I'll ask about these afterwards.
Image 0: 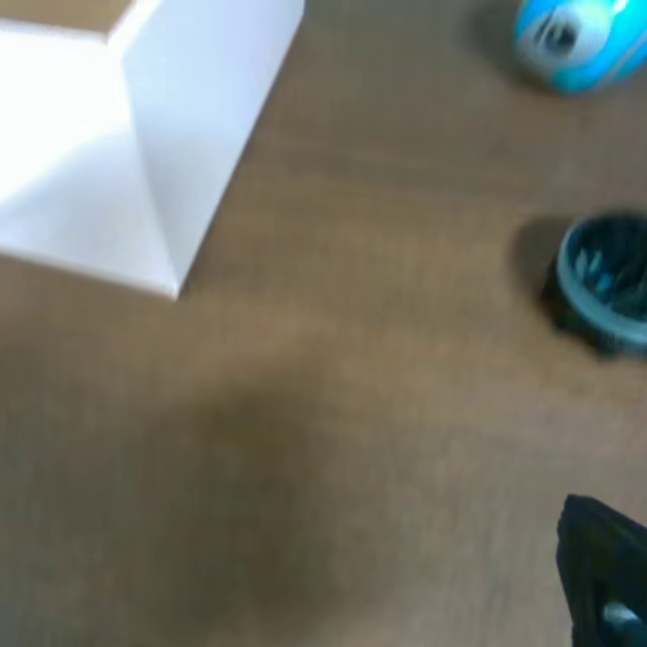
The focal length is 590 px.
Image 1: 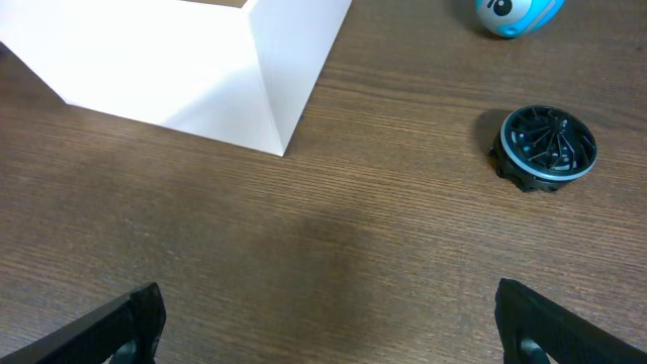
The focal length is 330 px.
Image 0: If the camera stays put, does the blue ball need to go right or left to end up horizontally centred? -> left
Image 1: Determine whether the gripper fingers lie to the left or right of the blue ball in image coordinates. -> left
